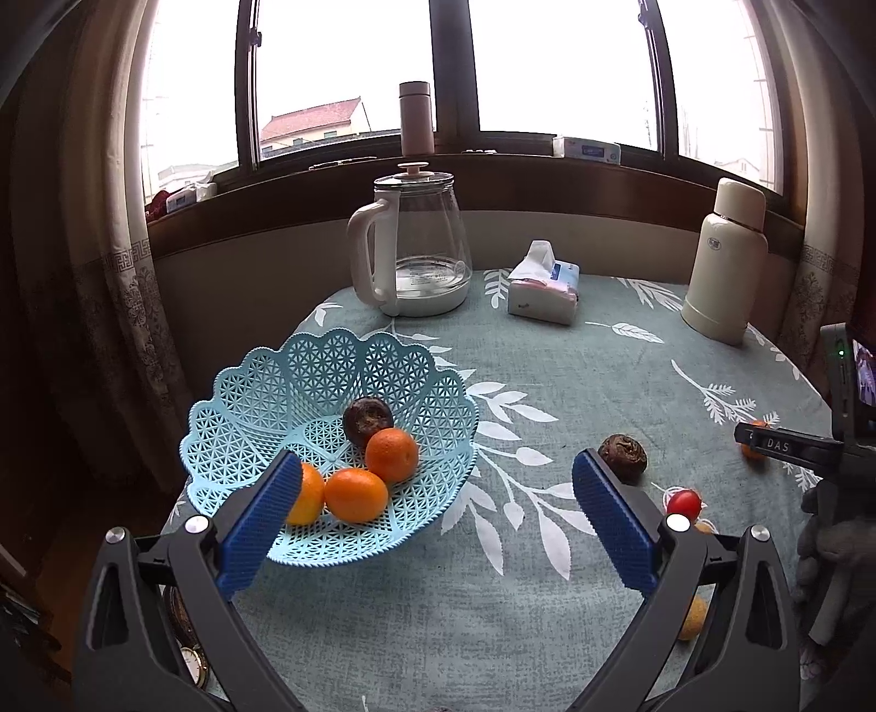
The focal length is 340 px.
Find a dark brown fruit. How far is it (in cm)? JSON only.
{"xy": [366, 416], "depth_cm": 25.4}
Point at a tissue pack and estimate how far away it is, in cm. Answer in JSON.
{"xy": [542, 290], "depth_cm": 41.7}
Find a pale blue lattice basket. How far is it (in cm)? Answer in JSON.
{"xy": [287, 396], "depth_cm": 28.2}
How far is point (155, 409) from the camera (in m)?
0.734
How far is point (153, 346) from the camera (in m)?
0.656
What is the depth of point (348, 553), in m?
0.162
